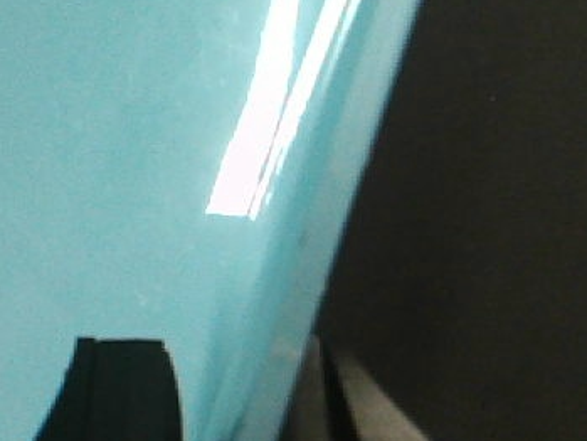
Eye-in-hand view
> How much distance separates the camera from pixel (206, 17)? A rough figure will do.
I'd estimate 19 centimeters.
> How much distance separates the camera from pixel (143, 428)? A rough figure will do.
I'd estimate 9 centimeters.
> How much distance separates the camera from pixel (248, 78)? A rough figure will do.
I'd estimate 19 centimeters.
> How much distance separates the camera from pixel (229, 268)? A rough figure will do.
I'd estimate 19 centimeters.
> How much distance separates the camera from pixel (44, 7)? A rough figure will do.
I'd estimate 19 centimeters.
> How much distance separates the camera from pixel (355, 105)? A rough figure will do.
I'd estimate 12 centimeters.
